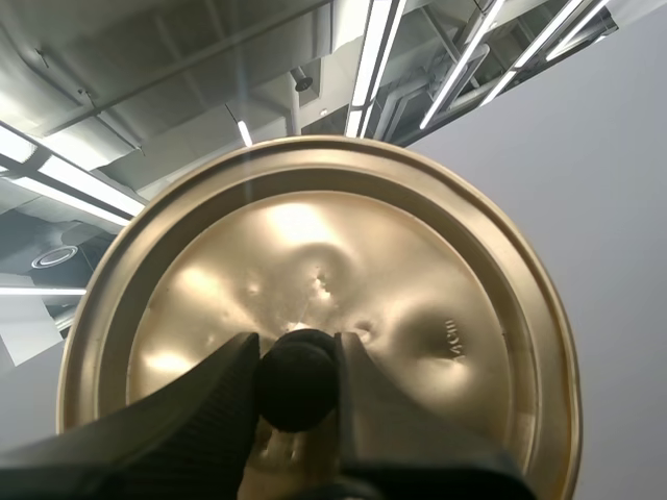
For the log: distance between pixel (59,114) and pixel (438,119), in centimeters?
approximately 294 cm
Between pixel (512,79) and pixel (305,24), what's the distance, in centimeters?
approximately 242 cm
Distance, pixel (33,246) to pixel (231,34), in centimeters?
approximately 171 cm
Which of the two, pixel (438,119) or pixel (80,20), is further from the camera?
pixel (438,119)
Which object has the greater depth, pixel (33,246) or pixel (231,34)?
pixel (33,246)
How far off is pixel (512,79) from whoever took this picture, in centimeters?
approximately 366 cm
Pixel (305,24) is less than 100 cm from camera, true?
no
